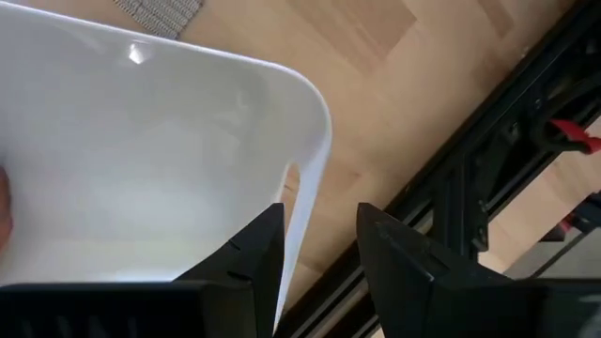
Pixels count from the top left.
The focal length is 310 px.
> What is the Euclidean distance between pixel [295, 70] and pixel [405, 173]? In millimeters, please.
111 mm
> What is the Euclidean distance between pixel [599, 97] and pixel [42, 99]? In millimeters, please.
338 mm
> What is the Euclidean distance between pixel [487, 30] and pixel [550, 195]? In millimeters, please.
179 mm
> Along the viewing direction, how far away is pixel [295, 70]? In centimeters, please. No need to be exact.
17 cm
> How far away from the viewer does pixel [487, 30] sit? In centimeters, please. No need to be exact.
19 cm
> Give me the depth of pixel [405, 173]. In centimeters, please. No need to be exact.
22 cm
